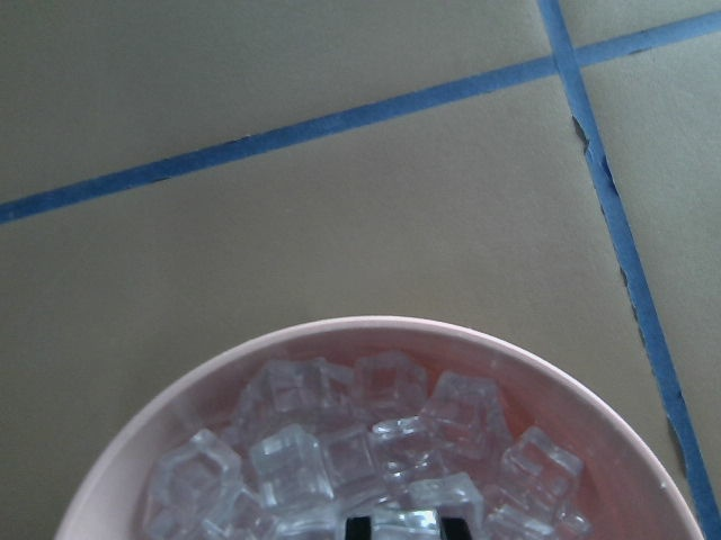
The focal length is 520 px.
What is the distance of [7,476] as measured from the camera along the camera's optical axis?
0.25 meters

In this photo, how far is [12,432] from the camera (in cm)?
25.4

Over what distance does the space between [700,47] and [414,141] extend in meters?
0.15

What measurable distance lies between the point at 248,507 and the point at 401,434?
62mm

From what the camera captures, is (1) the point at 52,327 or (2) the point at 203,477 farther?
(1) the point at 52,327

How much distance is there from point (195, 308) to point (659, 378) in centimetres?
22.6

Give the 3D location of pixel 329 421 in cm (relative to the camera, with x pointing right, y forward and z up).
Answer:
(-1.2, 19.6, -5.8)

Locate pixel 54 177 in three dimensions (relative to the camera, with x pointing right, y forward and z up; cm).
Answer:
(-15.6, 26.4, 4.6)

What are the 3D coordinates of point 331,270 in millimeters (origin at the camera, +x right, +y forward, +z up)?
(-15, 256, -1)

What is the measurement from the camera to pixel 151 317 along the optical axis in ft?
0.84

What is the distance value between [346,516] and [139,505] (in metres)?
0.07

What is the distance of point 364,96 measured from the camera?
26.3 centimetres

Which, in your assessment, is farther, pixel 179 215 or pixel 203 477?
pixel 179 215

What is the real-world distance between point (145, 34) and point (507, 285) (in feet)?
0.74

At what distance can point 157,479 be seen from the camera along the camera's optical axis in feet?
0.62

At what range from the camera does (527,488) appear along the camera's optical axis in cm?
19.7

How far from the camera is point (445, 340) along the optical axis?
0.16 m

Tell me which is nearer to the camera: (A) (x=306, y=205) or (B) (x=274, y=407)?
(B) (x=274, y=407)

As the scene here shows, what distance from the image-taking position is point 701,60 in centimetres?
26.0

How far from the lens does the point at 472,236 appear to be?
0.838 ft

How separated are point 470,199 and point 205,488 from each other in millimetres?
173
